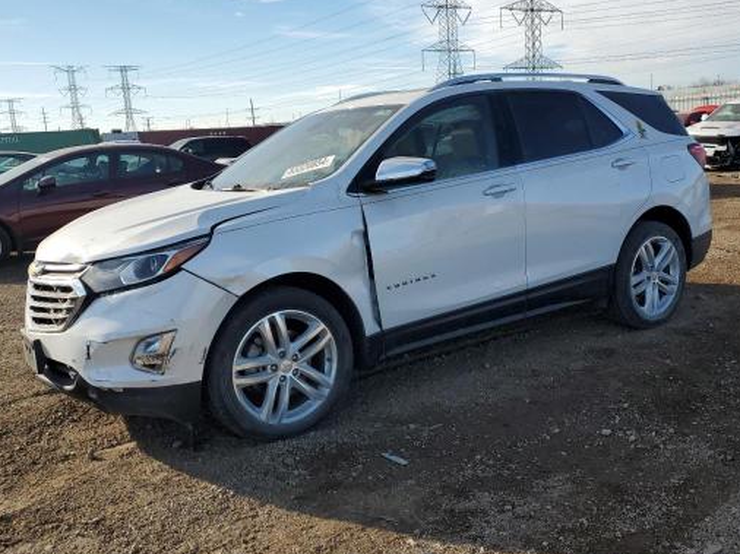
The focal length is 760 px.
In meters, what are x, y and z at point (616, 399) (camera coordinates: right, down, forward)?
(1.39, 0.69, 4.29)

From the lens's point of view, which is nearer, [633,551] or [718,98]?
[633,551]

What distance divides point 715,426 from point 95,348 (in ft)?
10.2

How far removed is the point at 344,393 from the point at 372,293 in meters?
0.57

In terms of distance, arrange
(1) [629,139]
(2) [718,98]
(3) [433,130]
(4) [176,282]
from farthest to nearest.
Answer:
(2) [718,98], (1) [629,139], (3) [433,130], (4) [176,282]

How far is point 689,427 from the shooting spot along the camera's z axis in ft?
12.8

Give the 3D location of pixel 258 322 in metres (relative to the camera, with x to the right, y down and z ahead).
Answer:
(-0.55, 0.22, 3.73)

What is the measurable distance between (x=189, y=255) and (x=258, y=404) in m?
0.91

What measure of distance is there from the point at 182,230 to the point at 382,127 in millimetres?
1344

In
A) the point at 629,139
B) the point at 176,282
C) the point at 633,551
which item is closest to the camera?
the point at 633,551

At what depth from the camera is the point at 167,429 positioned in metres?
4.12

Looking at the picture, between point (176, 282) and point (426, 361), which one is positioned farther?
point (426, 361)

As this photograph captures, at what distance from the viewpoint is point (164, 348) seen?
351 cm

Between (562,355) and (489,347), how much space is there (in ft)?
1.67

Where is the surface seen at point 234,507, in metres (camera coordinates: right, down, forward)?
(-0.59, 1.01, 3.32)

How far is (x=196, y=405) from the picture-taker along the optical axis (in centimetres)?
365

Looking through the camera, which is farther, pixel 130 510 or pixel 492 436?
pixel 492 436

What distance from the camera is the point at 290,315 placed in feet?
12.5

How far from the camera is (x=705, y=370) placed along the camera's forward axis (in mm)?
4685

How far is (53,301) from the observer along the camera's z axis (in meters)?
3.78

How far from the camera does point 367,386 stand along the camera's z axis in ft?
15.3

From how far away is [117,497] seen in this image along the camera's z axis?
135 inches

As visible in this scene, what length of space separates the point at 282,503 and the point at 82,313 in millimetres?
1308
